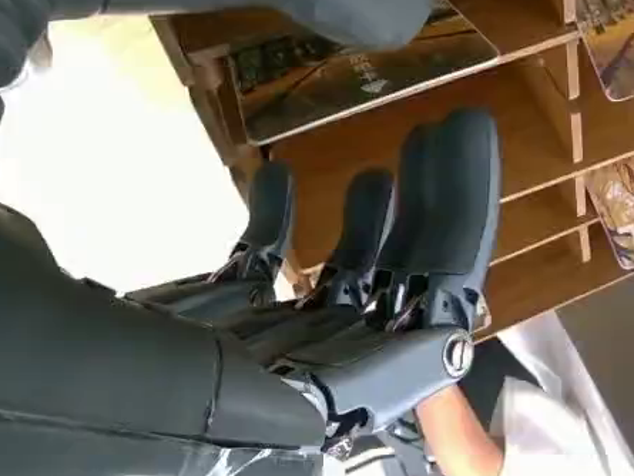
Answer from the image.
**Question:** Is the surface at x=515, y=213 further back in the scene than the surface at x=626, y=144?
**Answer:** Yes.

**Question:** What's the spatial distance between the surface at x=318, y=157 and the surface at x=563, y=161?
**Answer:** In the real scene, the surface at x=318, y=157 and the surface at x=563, y=161 are separated by 90 millimeters, point to point.

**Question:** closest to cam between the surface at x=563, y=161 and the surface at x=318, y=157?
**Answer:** Of the surface at x=563, y=161 and the surface at x=318, y=157, the lower depth value goes to the surface at x=563, y=161.

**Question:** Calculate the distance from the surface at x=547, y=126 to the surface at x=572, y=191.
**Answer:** The surface at x=547, y=126 and the surface at x=572, y=191 sit about 26 millimeters from each other.

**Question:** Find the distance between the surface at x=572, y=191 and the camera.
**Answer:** The distance from the camera to the surface at x=572, y=191 comes out to 213 millimeters.

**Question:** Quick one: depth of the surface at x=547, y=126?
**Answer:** From where the picture was taken, the surface at x=547, y=126 is about 208 millimeters away.

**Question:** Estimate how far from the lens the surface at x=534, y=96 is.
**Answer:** The image puts the surface at x=534, y=96 at a depth of 212 millimeters.

